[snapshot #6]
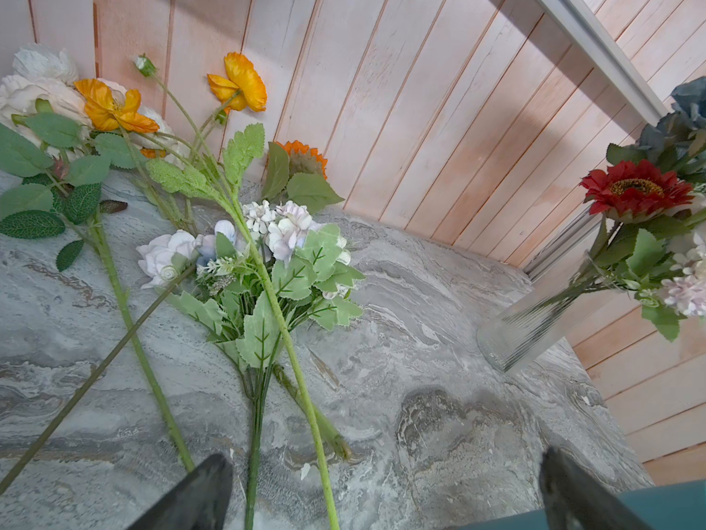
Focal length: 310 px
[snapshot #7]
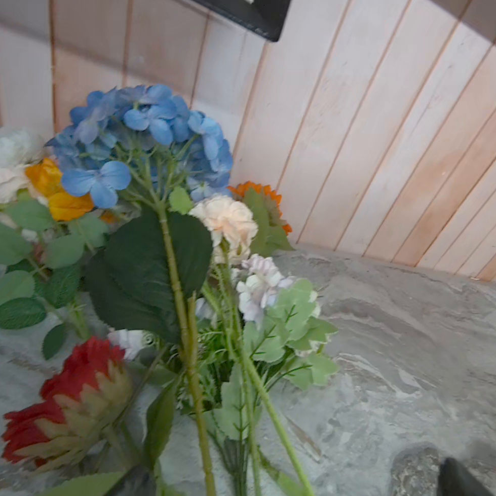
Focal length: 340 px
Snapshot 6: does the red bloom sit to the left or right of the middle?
right
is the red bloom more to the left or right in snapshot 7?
left
